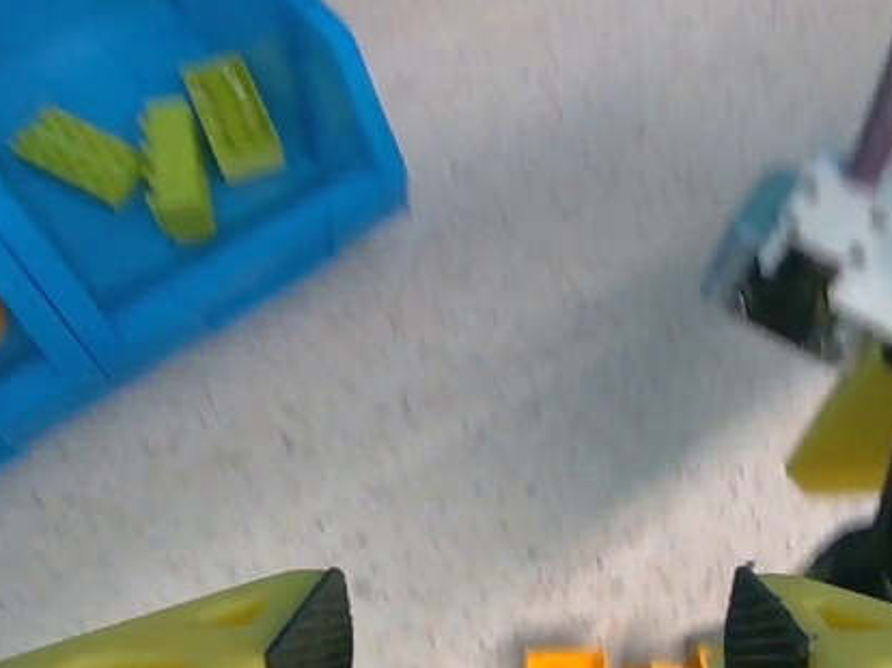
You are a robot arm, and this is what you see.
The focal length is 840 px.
**Question:** Determine if the green lego near column 238, row 126 sits right or left of the green brick near column 89, row 158 in the picture.
**Answer:** Right.

**Question:** Would the gripper's fingertips pass the green lego near column 238, row 126 on a forward move of 9 inches? Write 1 for yes and 0 for no.
**Answer:** 0

